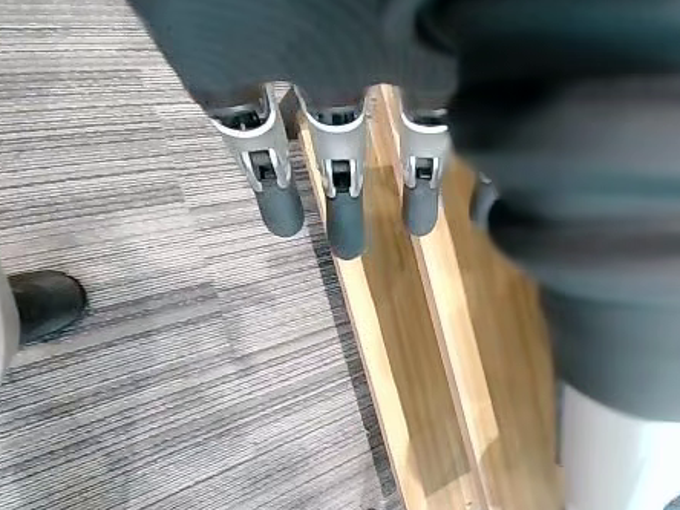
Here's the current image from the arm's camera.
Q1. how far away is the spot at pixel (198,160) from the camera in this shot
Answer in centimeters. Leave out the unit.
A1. 56.5

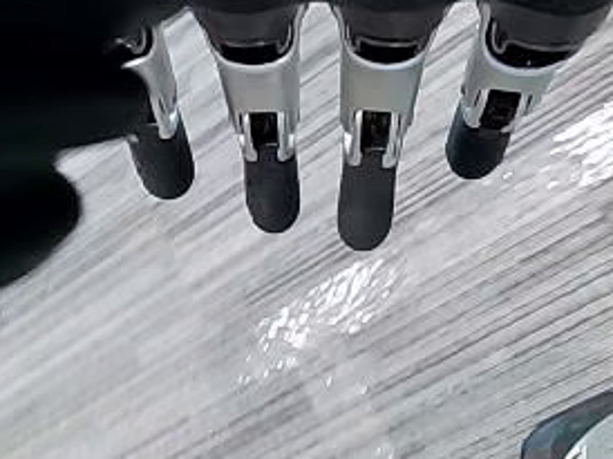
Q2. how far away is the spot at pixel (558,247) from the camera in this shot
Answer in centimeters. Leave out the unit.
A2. 53.2

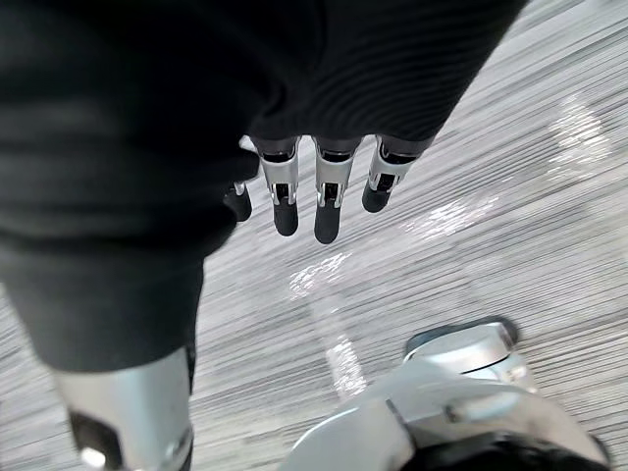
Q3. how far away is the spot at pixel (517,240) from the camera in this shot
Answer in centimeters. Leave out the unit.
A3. 47.3

